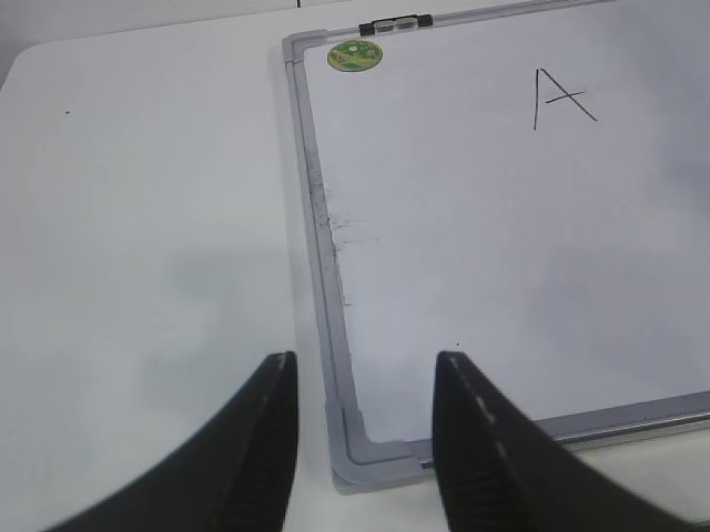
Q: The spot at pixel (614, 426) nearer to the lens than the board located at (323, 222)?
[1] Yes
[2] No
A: 1
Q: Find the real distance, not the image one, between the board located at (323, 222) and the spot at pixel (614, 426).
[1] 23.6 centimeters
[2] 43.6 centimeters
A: 1
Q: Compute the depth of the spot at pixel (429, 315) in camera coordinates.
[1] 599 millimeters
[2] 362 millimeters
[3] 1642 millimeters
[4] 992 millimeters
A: 2
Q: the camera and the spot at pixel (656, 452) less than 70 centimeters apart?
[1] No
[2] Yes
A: 2
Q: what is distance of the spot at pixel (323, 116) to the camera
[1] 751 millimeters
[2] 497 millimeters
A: 2
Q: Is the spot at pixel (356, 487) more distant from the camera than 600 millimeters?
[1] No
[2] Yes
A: 1
